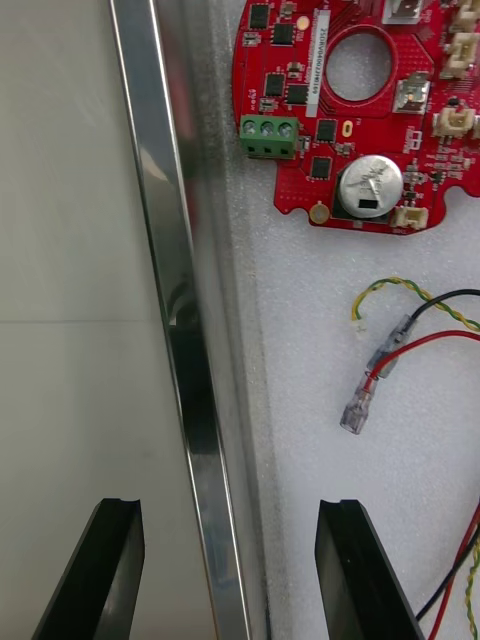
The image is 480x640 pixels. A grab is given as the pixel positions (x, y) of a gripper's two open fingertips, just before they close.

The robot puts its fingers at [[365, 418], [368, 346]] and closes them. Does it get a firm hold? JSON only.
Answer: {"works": false, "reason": "too_narrow"}

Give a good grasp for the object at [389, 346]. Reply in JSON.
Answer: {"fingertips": [[341, 344], [408, 395]]}

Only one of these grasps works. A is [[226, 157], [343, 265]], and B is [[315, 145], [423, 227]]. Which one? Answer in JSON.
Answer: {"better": "B", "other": "misses"}

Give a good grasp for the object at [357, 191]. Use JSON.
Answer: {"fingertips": [[334, 131], [398, 247]]}

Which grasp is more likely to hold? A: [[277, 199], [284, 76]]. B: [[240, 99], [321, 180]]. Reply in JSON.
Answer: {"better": "A", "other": "blocked"}

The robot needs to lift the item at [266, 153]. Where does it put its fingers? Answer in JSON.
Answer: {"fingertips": [[271, 89], [276, 187]]}

